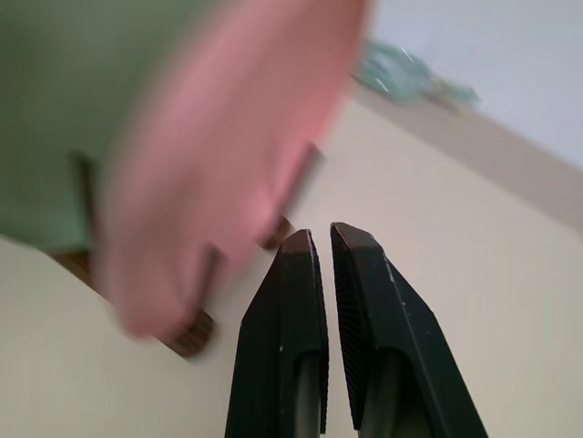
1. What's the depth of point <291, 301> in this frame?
6.6 centimetres.
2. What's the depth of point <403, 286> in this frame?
6.9 centimetres.
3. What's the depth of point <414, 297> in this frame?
6.8 centimetres.
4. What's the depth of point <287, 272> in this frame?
7.1 centimetres.
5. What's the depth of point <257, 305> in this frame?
6.8 centimetres.
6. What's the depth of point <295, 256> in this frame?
7.6 centimetres.
